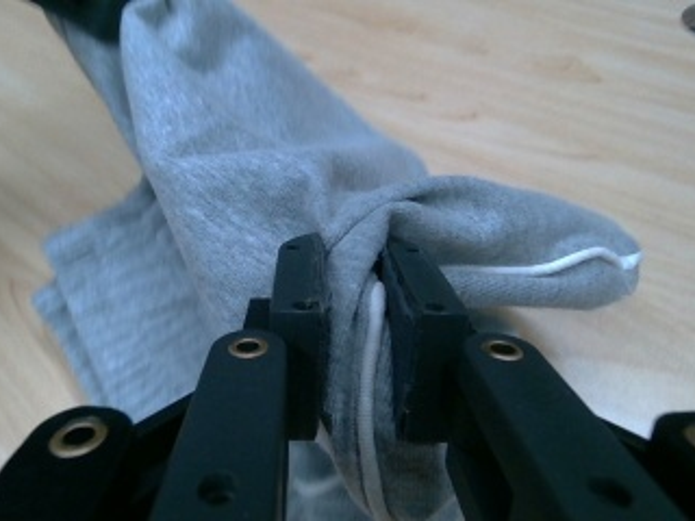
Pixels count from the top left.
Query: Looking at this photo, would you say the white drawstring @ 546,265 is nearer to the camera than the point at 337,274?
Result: No
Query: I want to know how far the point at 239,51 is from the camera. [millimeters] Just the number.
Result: 167
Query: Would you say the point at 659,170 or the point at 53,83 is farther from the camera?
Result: point at 53,83
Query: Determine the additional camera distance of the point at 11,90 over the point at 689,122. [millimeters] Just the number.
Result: 56
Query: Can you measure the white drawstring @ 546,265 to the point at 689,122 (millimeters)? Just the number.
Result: 190
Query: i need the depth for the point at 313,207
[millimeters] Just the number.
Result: 112
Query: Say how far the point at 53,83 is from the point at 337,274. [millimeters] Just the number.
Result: 326
